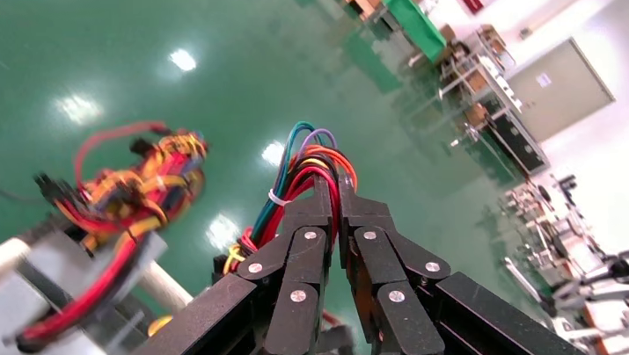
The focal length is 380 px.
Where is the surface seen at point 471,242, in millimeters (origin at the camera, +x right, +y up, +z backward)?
(1606, -661, -3929)

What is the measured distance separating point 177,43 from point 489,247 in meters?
3.738

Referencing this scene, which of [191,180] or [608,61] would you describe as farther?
[608,61]

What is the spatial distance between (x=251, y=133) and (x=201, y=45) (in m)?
0.625

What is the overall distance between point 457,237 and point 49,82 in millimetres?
3465

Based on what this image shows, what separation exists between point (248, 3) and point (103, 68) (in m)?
1.673

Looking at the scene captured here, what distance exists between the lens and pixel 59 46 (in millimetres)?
1550

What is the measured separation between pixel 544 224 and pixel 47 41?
5.796m

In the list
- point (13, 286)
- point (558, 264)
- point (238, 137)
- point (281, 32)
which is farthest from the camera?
point (558, 264)

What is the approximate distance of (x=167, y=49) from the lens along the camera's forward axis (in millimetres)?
2033

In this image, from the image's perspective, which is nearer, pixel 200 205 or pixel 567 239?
pixel 200 205

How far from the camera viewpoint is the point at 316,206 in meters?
0.135

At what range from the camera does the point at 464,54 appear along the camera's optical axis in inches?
239.00

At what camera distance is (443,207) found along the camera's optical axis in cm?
388.1

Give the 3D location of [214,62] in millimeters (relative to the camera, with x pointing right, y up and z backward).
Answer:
(-600, 685, -2284)

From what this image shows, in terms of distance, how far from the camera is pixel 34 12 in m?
1.542

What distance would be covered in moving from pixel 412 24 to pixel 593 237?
3662 millimetres

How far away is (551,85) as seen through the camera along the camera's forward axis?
19.480 feet

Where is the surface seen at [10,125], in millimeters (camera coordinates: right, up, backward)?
(-1014, 174, -1249)

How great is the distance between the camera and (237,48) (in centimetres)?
256.8

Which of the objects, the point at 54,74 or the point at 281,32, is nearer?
the point at 54,74

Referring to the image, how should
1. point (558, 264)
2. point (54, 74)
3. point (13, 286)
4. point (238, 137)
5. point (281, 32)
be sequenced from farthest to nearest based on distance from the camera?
point (558, 264) → point (281, 32) → point (238, 137) → point (54, 74) → point (13, 286)

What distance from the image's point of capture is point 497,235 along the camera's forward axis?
464.2 cm
